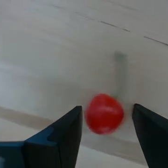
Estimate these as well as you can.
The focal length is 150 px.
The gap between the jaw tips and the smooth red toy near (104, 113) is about 1 cm.
